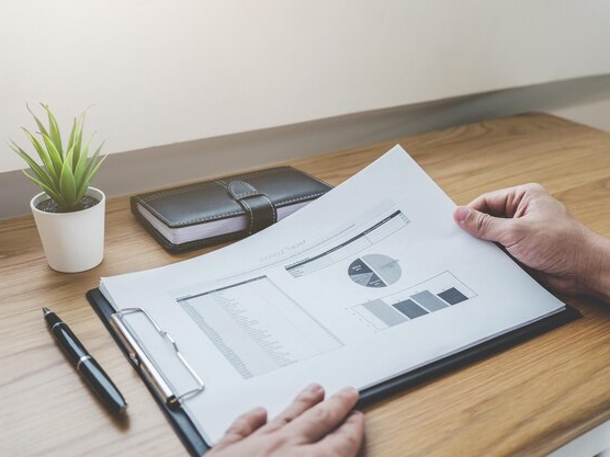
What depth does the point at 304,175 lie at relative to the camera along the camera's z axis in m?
0.98

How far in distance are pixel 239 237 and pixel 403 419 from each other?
0.37m

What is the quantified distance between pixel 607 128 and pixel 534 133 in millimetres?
605

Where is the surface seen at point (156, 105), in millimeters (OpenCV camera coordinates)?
(-230, -190, 968)

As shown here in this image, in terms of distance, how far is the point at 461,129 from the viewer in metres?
1.32

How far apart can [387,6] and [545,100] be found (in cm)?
62

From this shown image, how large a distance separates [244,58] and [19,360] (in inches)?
24.0

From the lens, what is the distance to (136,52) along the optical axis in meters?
0.92

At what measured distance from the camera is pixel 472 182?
1046 millimetres

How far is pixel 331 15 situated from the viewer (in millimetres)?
1096

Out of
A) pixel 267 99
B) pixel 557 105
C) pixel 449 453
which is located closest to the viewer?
pixel 449 453

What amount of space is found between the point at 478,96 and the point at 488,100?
35 mm

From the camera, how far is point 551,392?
0.58m

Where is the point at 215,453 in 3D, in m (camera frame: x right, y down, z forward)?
(-0.07, 0.17, 0.48)

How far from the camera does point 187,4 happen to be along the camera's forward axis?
0.94 m

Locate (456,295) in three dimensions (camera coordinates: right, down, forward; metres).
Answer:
(0.17, 0.07, 0.69)

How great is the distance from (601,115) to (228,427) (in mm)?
1578

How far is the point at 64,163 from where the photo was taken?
707mm

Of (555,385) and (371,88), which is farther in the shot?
(371,88)

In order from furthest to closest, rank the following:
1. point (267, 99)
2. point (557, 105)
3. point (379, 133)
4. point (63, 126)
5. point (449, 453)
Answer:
1. point (557, 105)
2. point (379, 133)
3. point (267, 99)
4. point (63, 126)
5. point (449, 453)

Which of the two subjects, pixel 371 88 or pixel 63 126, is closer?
pixel 63 126

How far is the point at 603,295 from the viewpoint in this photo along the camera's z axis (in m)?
0.72

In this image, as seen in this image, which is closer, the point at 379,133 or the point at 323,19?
the point at 323,19
